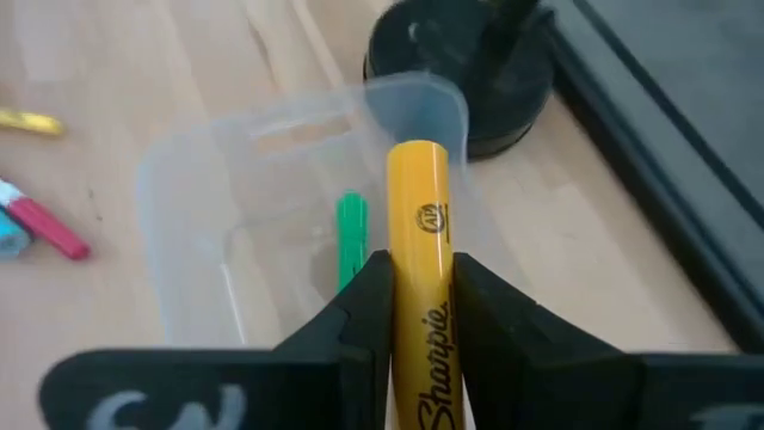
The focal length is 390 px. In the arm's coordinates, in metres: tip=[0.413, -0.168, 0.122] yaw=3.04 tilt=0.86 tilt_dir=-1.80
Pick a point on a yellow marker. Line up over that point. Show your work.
Yellow marker: pixel (418, 215)
Spot straight below the gripper: (417, 282)
Offset right in the image ≈ -0.003 m
Offset up in the image ≈ 0.012 m
Image right, in the arm's axes = (cos(yaw), sin(yaw)) = (cos(3.04), sin(3.04)) = (-0.995, 0.101)
Image up, in the arm's axes = (-sin(yaw), cos(yaw)) = (-0.101, -0.995)
Move = offset right * image right + offset up * image up = -0.003 * (-0.995, 0.101) + 0.012 * (-0.101, -0.995) = (0.002, -0.012) m
Goal = tip + move = (0.413, -0.168) + (0.002, -0.012) = (0.415, -0.180) m
Distance to move = sqrt(0.002^2 + (-0.012)^2) = 0.012 m
Already lined up (within 0.02 m)? 0.012 < 0.02, so yes
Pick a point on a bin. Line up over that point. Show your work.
Bin: pixel (192, 179)
Spot straight below the gripper: (417, 282)
Offset right in the image ≈ -0.110 m
Offset up in the image ≈ 0.094 m
Image right, in the arm's axes = (cos(yaw), sin(yaw)) = (cos(3.04), sin(3.04)) = (-0.995, 0.101)
Image up, in the arm's axes = (-sin(yaw), cos(yaw)) = (-0.101, -0.995)
Move = offset right * image right + offset up * image up = -0.110 * (-0.995, 0.101) + 0.094 * (-0.101, -0.995) = (0.100, -0.105) m
Goal = tip + move = (0.413, -0.168) + (0.100, -0.105) = (0.513, -0.273) m
Distance to move = sqrt(0.100^2 + (-0.105)^2) = 0.145 m
Already lined up (within 0.02 m)? 0.145 >= 0.02, so no
